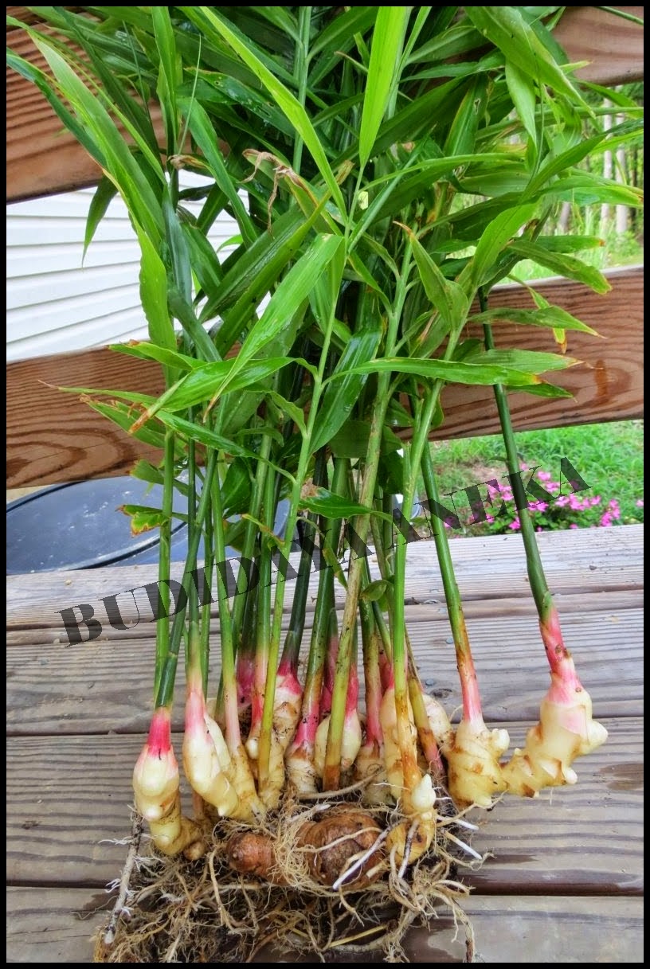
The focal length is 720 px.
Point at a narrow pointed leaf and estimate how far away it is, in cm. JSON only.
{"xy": [282, 102], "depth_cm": 52.3}
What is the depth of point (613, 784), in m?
0.77
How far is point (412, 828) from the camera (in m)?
0.65
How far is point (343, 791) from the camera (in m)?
0.70
